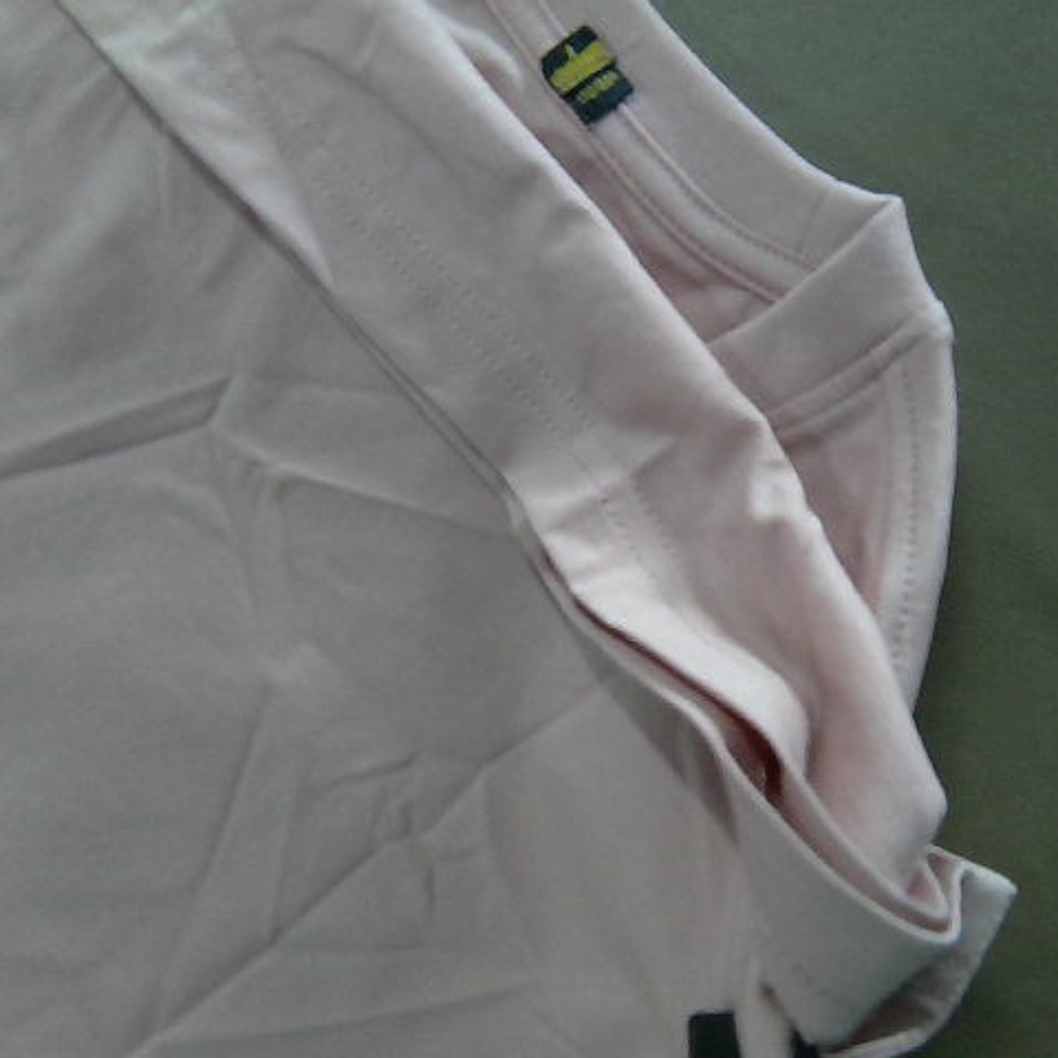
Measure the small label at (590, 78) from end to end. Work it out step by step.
Real size ≈ 1.7 cm
Edges: (559, 41), (616, 109)
Apparent size = √((616 − 559)² + (109 − 41)²) = 89 px
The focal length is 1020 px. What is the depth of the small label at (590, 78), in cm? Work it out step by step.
Distance from the camera = focal length × real size ÷ apparent size = 1020 × 1.7 ÷ 89 = 19.5 cm
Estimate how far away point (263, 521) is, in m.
0.199
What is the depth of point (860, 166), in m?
0.190
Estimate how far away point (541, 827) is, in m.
0.195
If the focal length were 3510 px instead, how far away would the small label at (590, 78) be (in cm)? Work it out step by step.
Distance from the camera = focal length × real size ÷ apparent size = 3510 × 1.7 ÷ 89 = 67.0 cm
